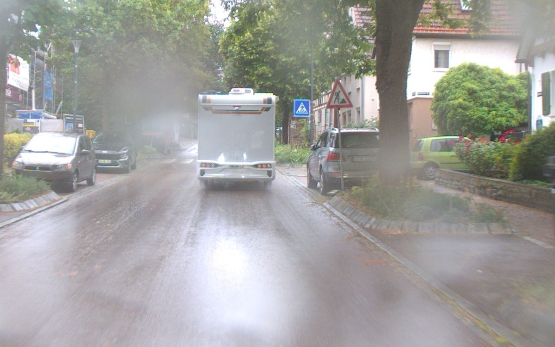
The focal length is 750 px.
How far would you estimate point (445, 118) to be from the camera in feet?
97.7

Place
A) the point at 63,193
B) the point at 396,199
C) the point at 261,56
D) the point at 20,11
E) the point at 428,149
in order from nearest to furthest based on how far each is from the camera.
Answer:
the point at 396,199
the point at 20,11
the point at 63,193
the point at 428,149
the point at 261,56

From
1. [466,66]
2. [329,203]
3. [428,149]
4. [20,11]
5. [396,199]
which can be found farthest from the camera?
[466,66]

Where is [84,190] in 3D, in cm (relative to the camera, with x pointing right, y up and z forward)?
(-535, -47, 2070)

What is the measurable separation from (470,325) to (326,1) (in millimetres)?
14924

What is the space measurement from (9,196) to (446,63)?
1001 inches

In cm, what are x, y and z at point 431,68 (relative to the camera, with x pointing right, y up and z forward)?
(726, 473, 3560)

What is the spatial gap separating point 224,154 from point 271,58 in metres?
25.9

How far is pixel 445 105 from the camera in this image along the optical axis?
2949cm

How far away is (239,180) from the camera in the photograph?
68.7 ft

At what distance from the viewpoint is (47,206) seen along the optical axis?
52.7 ft

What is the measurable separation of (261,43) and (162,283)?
39555mm

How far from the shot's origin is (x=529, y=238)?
11722 millimetres

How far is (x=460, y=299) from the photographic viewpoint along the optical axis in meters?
7.40

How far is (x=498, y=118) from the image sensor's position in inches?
1136

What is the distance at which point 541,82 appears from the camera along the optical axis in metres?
24.8

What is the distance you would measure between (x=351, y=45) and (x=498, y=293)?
14.3 metres

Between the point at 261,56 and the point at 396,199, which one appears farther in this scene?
the point at 261,56

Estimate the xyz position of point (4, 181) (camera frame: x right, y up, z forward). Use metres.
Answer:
(-5.71, -0.17, 15.49)

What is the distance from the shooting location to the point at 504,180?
18.6 meters

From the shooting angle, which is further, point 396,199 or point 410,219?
point 396,199

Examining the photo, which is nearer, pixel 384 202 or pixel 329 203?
pixel 384 202

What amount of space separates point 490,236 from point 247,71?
124 feet
